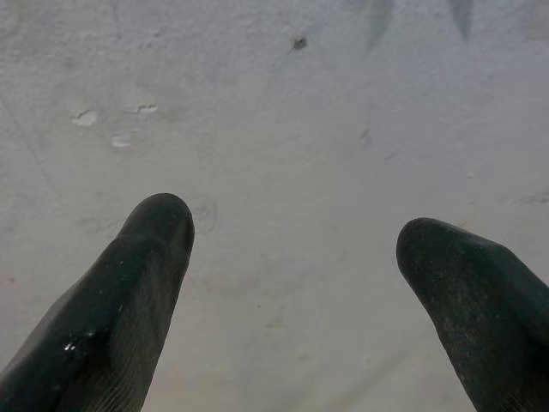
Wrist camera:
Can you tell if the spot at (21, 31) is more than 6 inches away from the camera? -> yes
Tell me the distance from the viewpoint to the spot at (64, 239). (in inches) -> about 11.6 inches
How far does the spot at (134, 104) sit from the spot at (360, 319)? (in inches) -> about 12.5 inches
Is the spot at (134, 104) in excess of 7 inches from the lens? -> yes
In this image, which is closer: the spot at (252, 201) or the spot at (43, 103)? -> the spot at (43, 103)
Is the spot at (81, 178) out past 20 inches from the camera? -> no
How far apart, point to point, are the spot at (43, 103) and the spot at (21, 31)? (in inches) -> about 1.7 inches
